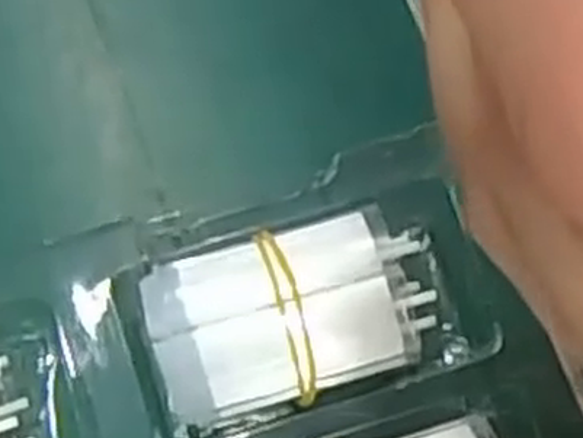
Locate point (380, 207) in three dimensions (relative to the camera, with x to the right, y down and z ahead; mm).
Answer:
(21, -3, 266)

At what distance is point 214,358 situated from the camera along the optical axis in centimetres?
24.9

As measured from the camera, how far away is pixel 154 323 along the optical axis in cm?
24.8

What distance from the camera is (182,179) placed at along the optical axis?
0.30 m

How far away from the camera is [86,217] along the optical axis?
291 mm

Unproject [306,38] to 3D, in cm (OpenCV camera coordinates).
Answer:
(0.4, -4.9, 31.2)

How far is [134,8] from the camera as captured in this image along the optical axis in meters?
0.32

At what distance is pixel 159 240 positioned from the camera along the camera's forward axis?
289mm

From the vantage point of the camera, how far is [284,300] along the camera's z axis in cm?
25.0

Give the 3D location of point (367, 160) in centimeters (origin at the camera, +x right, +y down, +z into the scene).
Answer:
(1.8, -1.4, 27.2)

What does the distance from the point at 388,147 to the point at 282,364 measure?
0.06 m

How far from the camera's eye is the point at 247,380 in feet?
0.82

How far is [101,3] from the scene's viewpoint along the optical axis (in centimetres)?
31.5

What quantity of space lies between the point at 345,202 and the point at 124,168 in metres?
0.06
